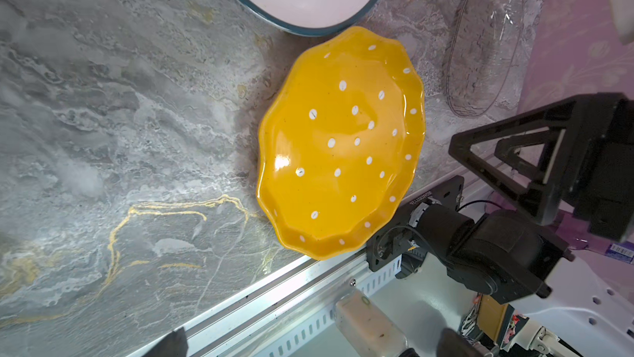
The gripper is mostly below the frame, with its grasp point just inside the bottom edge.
1. Compute the distance along the gripper's forward axis from the finger tips to the yellow plate seen at (341, 133).
A: 7.2 inches
B: 26.6 inches
C: 17.2 inches
D: 11.1 inches
A
2. Gripper needs to face the yellow plate seen at (341, 133). What's the shift across and up/down?
A: right by 1.2 inches, down by 1.1 inches
B: left by 1.2 inches, up by 1.1 inches
C: left by 1.2 inches, down by 1.1 inches
D: right by 1.2 inches, up by 1.1 inches
D
